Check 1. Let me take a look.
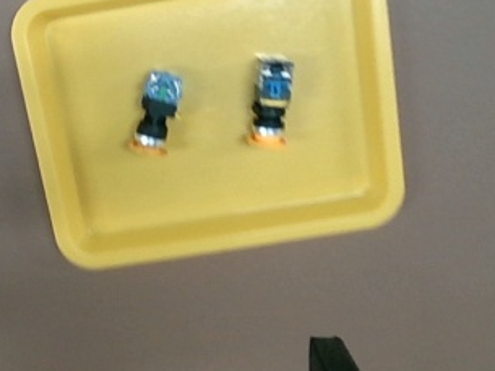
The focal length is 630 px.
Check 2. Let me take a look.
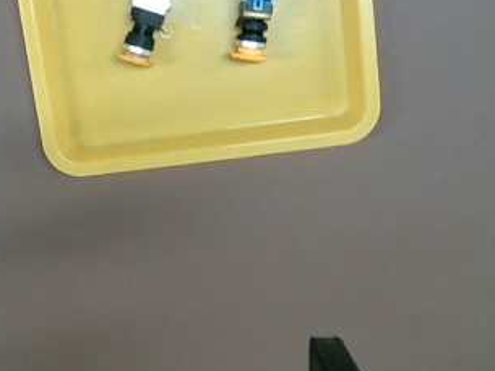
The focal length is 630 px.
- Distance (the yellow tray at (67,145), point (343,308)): 13.4 in.
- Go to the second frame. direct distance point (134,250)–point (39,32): 9.8 in.
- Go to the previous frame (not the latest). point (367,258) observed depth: 25.9 in.
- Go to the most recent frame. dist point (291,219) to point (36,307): 11.5 in.
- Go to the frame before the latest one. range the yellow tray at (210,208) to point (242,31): 7.0 in.
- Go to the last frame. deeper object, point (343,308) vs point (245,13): Point (343,308).
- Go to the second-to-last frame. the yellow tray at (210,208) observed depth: 24.8 in.
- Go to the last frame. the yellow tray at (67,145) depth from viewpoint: 24.5 in.
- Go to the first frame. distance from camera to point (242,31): 22.8 in.
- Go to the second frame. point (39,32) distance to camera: 23.1 in.
